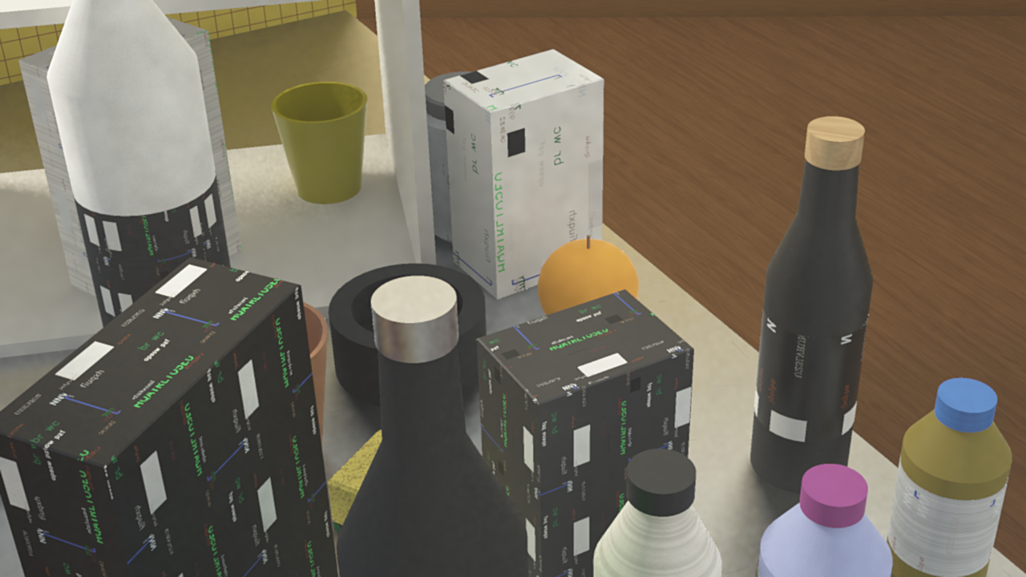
* **the cup seen at (x=323, y=144) depth estimate:** 1.101m
* **camera depth of the box seen at (x=579, y=418):** 0.692m
* **front-most of the bottle seen at (x=813, y=317), the surface at (x=408, y=572):** The surface at (x=408, y=572)
* **sensor-to-surface at (x=3, y=194) distance:** 1.168m
* **the surface at (x=945, y=384) range from camera:** 0.741m
* **distance from the surface at (x=945, y=384) to the bottle seen at (x=813, y=317):** 0.080m
* **the surface at (x=555, y=262) z-depth:** 0.966m
